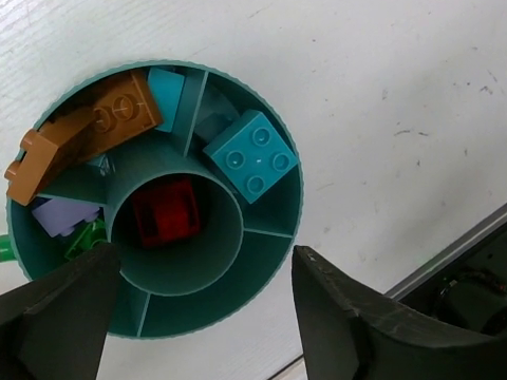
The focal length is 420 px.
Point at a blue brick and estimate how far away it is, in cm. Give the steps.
Location: (250, 151)
Edges: (228, 126), (276, 182)
Size in the image = √((276 - 228)² + (182 - 126)²) = 74 px
Physical size ≈ 3.5 cm
Distance from the camera = focal length · physical size / size in the image = 420 · 3.5 / 74 = 19.9 cm
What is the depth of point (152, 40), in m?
0.266
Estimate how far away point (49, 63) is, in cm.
25.3
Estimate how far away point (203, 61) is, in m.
0.279
